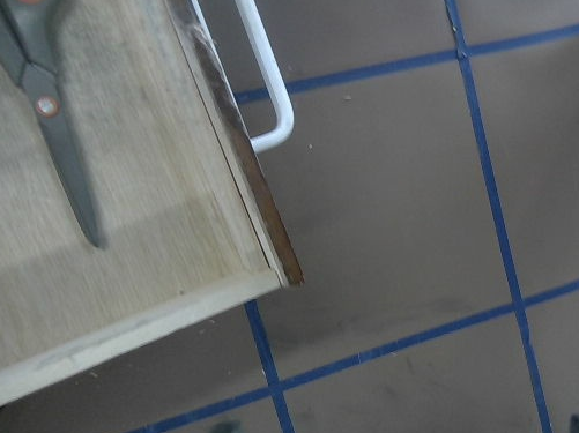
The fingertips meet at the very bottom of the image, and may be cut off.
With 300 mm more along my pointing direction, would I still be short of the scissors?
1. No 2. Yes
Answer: 1
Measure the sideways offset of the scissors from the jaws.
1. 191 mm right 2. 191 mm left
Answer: 2
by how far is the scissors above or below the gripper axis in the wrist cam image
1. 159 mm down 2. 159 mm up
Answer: 2
